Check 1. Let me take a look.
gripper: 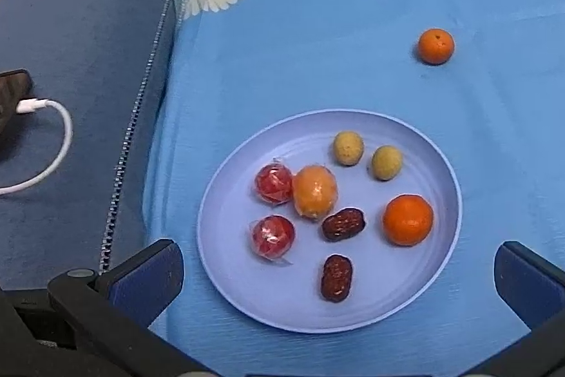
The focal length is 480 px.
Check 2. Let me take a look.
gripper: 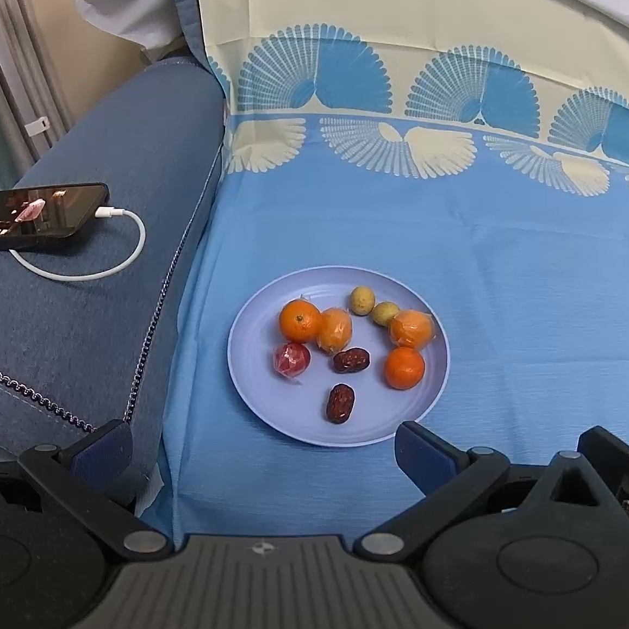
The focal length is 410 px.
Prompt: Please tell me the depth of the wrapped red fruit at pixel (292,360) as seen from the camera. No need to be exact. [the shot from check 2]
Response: about 14 inches

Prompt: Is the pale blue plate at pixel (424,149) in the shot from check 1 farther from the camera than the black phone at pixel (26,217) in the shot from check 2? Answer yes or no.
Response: yes

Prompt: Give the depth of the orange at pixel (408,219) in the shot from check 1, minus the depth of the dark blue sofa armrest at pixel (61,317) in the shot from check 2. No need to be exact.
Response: 3 inches

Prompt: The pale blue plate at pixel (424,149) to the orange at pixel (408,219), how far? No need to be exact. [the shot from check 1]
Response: about 3 inches

